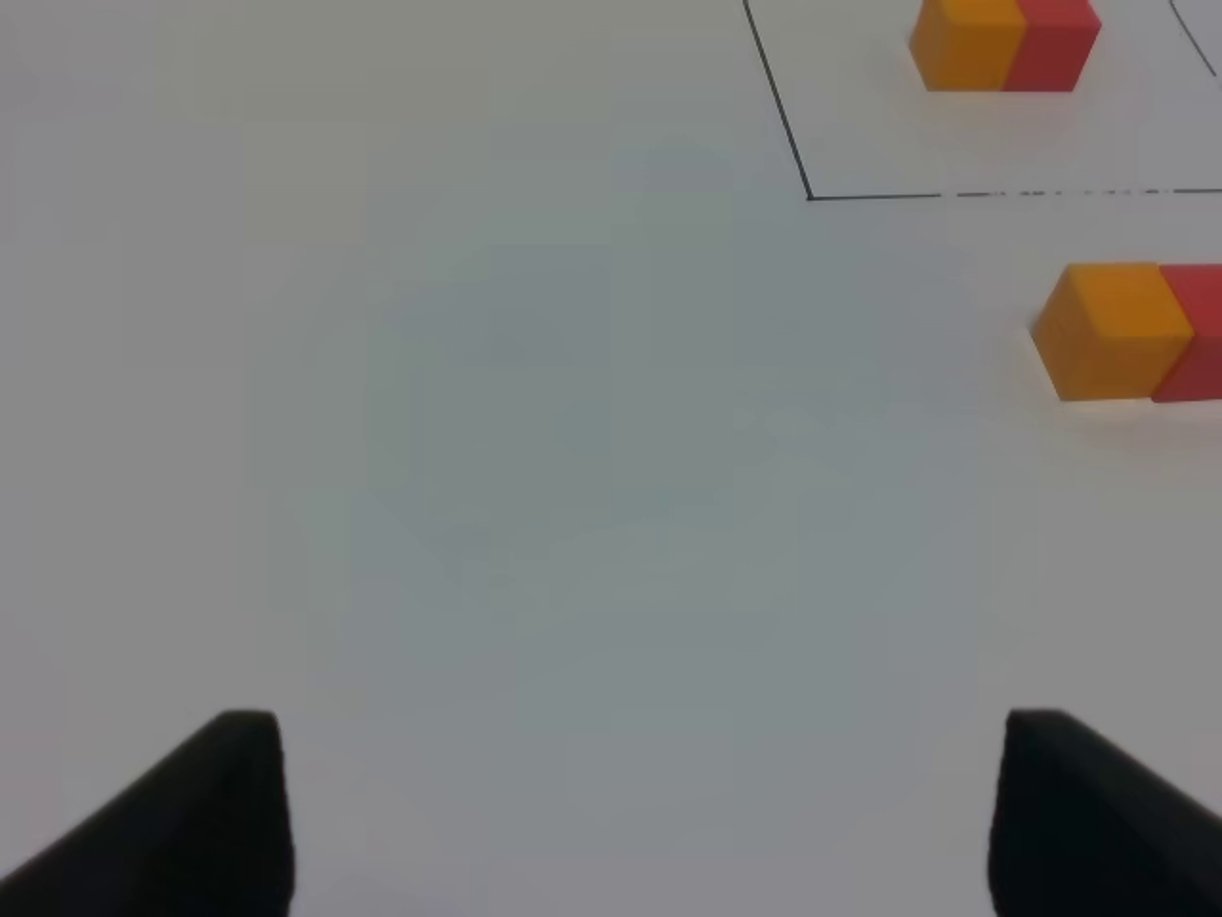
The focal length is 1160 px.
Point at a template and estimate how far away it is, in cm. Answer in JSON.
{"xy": [1005, 41], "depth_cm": 48.8}
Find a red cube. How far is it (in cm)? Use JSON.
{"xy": [1203, 331], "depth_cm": 36.8}
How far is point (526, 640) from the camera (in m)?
0.316
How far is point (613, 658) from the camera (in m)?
0.314
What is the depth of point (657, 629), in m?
0.320
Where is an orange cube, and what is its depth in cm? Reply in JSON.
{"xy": [1112, 331], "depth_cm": 37.0}
